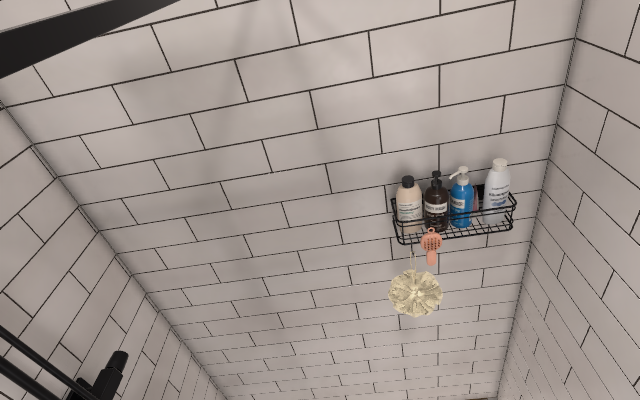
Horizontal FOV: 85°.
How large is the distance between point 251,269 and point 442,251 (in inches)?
24.67

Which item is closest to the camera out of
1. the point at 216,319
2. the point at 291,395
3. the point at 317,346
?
the point at 216,319

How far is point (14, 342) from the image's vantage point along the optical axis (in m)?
0.659

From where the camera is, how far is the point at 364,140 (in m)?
0.891

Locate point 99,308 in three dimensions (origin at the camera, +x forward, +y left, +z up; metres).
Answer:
(1.027, 0.644, -0.317)

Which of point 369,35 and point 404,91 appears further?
point 404,91

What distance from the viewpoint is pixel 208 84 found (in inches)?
31.72

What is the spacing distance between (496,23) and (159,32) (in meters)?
0.705

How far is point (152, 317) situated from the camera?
4.133 ft

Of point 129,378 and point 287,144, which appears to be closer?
point 287,144

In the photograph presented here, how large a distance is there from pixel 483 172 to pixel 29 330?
1.182 meters

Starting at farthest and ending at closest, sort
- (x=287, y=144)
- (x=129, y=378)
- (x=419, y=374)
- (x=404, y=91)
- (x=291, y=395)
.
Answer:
1. (x=291, y=395)
2. (x=419, y=374)
3. (x=129, y=378)
4. (x=287, y=144)
5. (x=404, y=91)

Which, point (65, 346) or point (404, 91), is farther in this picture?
point (65, 346)

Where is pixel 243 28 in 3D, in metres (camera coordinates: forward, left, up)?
(0.736, 0.160, 0.359)

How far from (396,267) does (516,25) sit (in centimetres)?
74.9

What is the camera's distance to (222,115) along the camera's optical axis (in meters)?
0.851

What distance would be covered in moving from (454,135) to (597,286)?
47.4 centimetres

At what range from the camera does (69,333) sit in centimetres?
91.5

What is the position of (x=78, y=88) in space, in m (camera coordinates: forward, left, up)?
(0.811, 0.557, 0.257)

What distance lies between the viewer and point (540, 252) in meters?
1.049

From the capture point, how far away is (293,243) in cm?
110.3

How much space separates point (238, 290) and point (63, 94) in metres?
0.769

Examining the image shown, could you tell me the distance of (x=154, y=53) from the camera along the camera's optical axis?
765 millimetres
